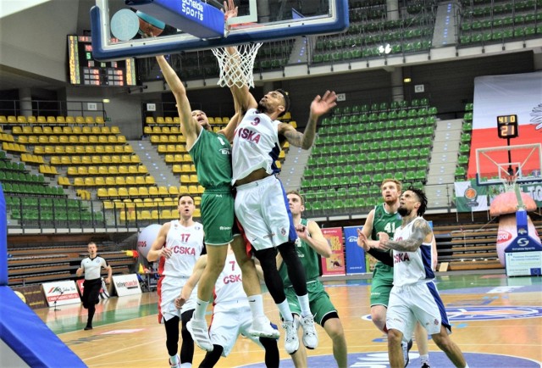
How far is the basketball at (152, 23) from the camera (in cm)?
683.2
